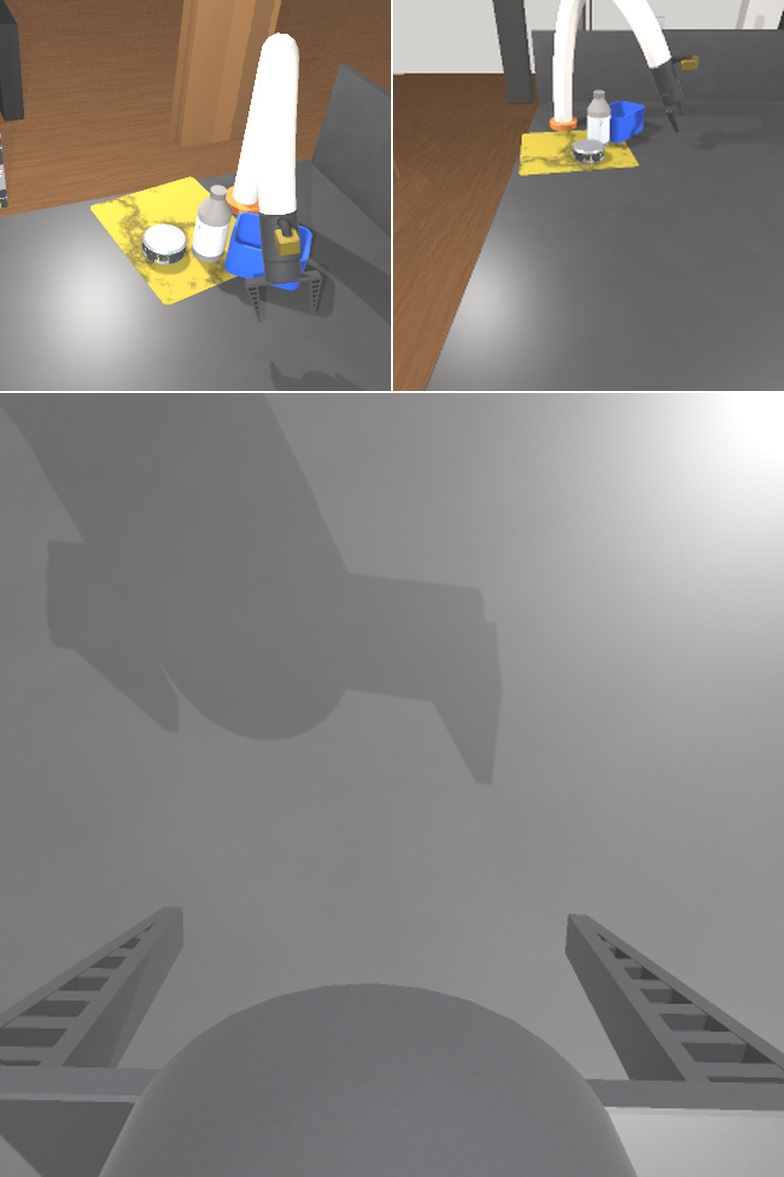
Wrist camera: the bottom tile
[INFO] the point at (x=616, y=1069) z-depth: 0.193 m
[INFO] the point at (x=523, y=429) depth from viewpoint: 0.232 m
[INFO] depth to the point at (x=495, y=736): 0.216 m
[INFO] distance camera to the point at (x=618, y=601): 0.216 m
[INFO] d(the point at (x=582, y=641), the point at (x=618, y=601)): 0.016 m
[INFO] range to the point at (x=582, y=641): 0.216 m
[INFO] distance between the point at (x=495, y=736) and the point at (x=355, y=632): 0.057 m
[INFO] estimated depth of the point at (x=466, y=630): 0.224 m
